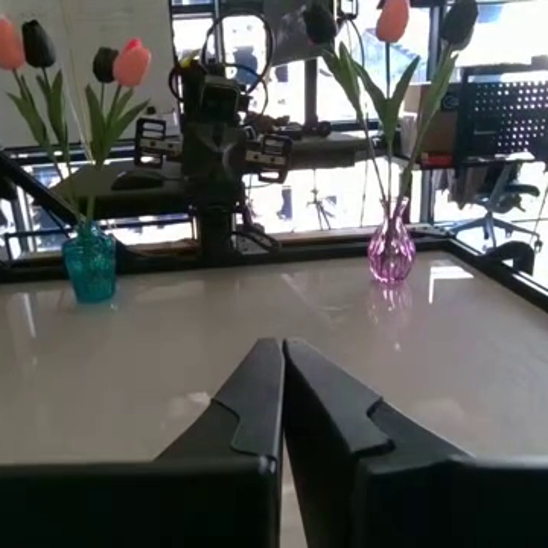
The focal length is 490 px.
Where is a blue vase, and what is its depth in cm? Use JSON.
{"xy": [89, 248], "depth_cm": 64.1}
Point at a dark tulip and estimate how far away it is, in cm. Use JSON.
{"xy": [38, 46], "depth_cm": 51.2}
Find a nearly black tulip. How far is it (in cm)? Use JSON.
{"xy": [461, 22], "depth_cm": 52.7}
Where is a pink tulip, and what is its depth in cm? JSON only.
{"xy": [8, 54], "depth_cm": 49.8}
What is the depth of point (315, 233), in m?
0.854
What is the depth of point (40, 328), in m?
0.585
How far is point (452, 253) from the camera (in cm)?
76.9
